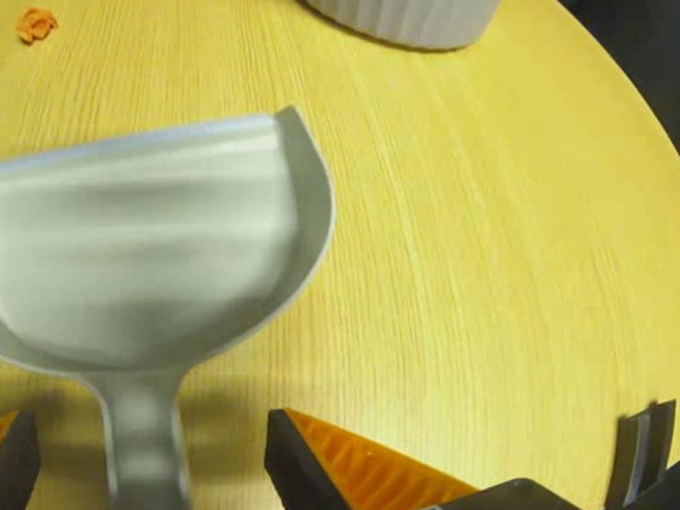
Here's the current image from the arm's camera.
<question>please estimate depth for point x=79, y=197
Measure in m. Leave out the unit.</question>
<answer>0.209</answer>
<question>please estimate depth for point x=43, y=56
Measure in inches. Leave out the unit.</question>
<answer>10.1</answer>
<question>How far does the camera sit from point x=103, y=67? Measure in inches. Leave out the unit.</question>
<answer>10.3</answer>
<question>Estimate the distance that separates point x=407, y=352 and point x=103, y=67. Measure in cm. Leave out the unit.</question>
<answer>28.3</answer>
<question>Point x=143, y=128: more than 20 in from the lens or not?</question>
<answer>nope</answer>
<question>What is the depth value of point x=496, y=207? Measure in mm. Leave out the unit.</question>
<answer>281</answer>
